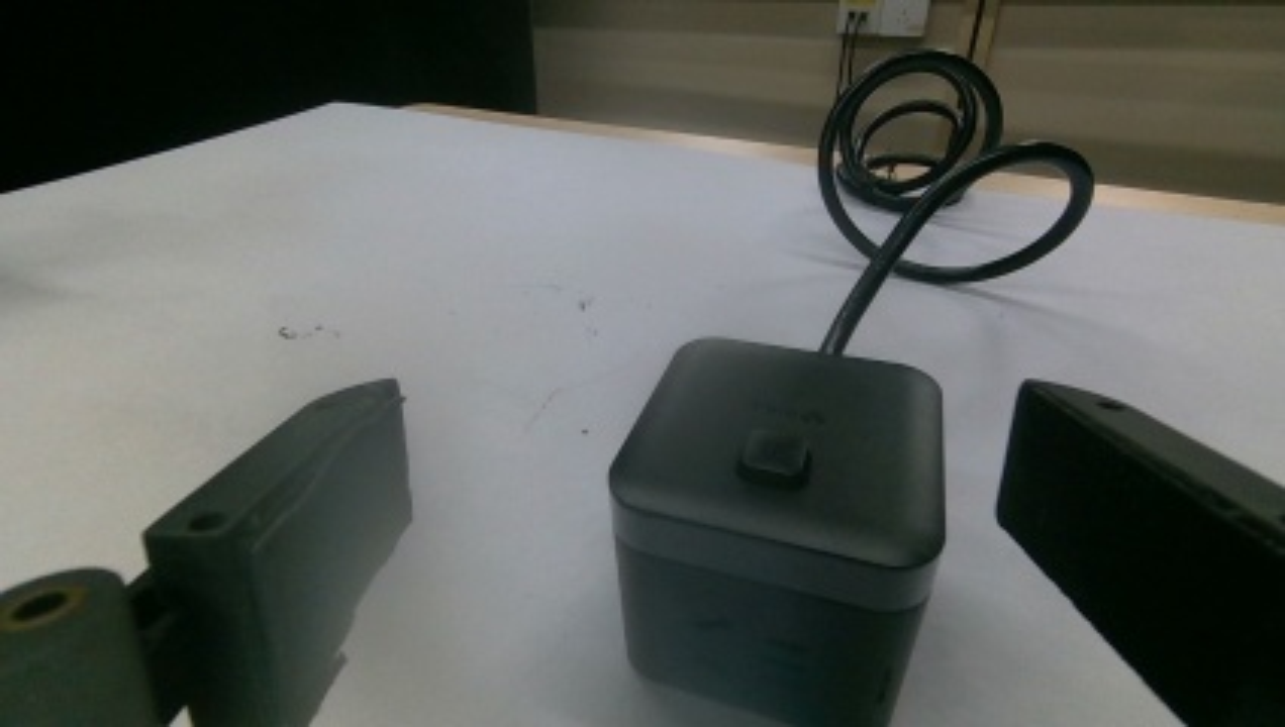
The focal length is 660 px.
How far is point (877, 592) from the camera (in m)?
0.11
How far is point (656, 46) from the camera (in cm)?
155.0
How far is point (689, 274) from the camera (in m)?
0.31
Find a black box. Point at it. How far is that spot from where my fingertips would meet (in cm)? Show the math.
Where the fingertips would meet: pixel (693, 413), depth ≈ 11.2 cm
Black box: pixel (777, 501), depth ≈ 11.5 cm
Ahead = object depth − fingertip depth = 11.5 − 11.2 = 0.3 cm
Right of the fingertips ≈ 1.5 cm
Down from the fingertips ≈ 1.6 cm
Distance = √(ahead² + right² + down²) = √(0.3² + 1.5² + 1.6²) = 2.2 cm
